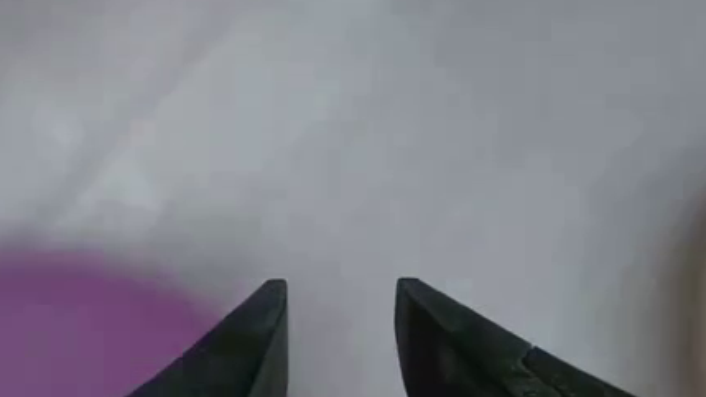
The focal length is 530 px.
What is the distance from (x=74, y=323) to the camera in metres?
0.177

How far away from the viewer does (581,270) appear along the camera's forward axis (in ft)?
0.808

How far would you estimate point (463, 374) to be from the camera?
73 millimetres

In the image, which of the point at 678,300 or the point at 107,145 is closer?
the point at 107,145

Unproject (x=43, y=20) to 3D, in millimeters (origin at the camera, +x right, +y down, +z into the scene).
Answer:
(-114, -66, 185)

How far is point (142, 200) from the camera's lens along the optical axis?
190 millimetres

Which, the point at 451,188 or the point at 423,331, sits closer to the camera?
the point at 423,331

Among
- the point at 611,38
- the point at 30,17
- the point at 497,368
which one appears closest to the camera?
the point at 497,368

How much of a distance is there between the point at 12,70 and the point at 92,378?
115mm

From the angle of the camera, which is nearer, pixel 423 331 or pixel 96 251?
pixel 423 331

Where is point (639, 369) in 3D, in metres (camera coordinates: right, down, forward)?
(0.127, 0.077, 0.251)

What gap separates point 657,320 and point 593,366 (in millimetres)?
40

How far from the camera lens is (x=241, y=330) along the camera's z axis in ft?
0.251

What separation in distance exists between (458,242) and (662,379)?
116 mm

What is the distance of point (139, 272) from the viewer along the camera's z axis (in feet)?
0.617

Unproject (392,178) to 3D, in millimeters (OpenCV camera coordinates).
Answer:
(15, -8, 222)

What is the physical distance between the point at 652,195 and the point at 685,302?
0.165 ft

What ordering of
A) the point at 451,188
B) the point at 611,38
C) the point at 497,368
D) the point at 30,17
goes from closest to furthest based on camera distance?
the point at 497,368
the point at 30,17
the point at 451,188
the point at 611,38

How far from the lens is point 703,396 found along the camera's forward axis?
253 millimetres

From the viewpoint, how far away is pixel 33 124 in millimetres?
181

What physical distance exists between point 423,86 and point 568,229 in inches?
3.56

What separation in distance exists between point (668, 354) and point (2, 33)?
308mm

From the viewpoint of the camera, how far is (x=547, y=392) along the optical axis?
2.45 inches
